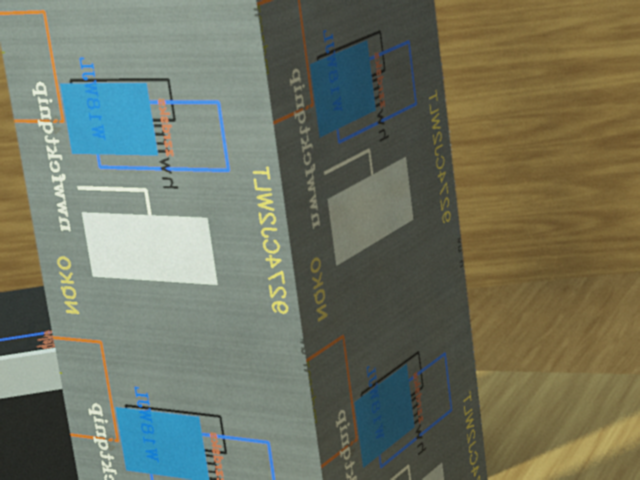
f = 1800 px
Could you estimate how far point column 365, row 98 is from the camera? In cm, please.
The depth is 40.5 cm.
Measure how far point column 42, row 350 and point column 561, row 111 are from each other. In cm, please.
Looks like 275.6 cm.
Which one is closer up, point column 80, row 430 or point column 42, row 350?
Point column 80, row 430 is in front.
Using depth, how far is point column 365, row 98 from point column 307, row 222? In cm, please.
Approximately 3.6 cm.
